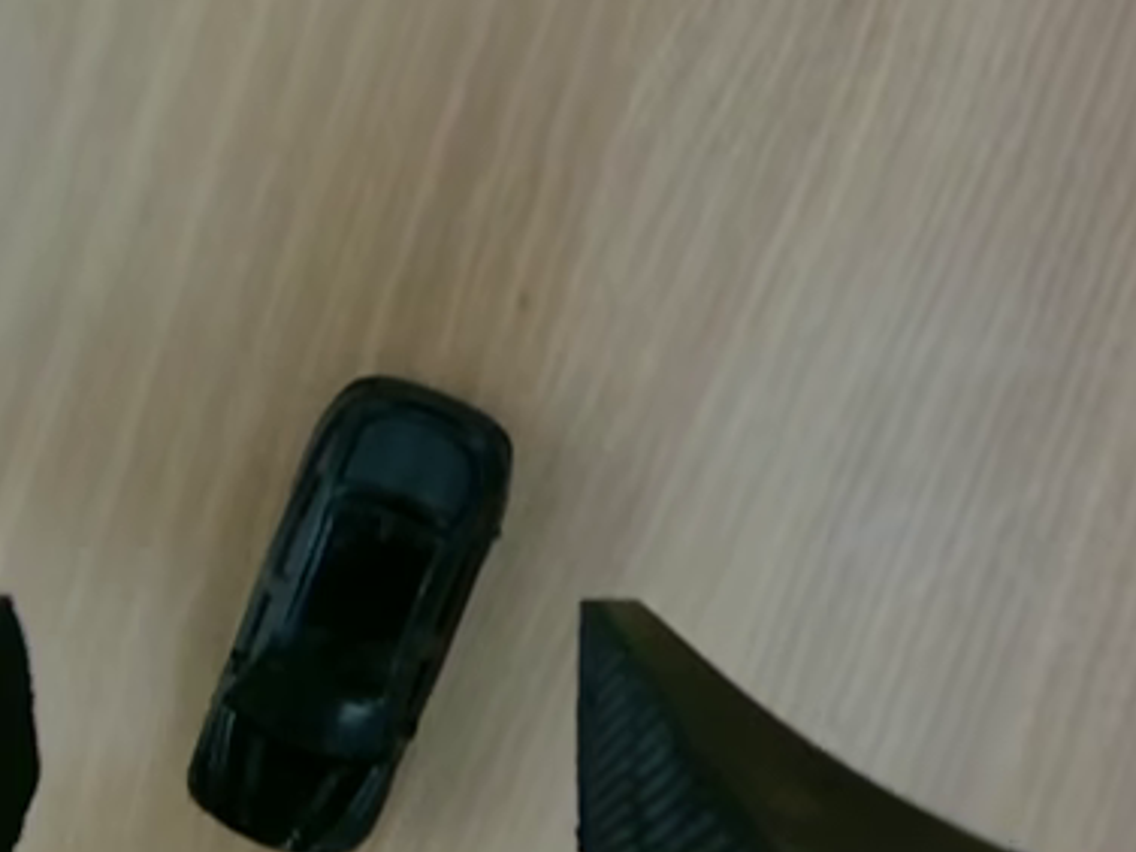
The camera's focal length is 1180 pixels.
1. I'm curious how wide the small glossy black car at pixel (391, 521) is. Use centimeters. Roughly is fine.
3
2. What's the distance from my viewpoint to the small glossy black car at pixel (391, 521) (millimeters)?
152
